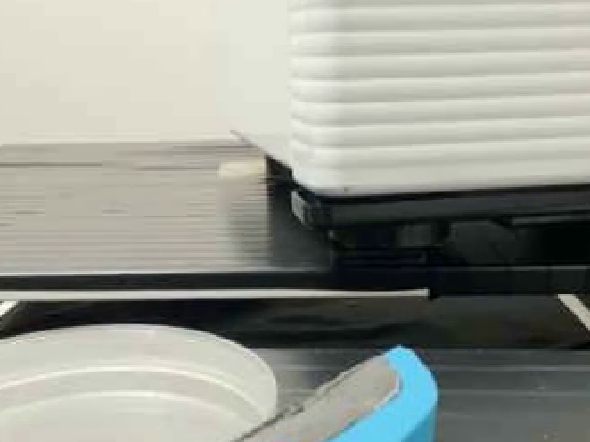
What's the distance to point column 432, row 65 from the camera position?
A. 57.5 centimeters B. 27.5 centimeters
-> B
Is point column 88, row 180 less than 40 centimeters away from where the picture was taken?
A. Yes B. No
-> B
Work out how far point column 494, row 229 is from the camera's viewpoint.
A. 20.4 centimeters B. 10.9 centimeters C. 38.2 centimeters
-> C
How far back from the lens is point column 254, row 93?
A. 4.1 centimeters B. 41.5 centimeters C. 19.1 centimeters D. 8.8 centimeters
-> B
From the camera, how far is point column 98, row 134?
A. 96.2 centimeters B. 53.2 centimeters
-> A
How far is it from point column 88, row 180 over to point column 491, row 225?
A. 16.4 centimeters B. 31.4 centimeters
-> B
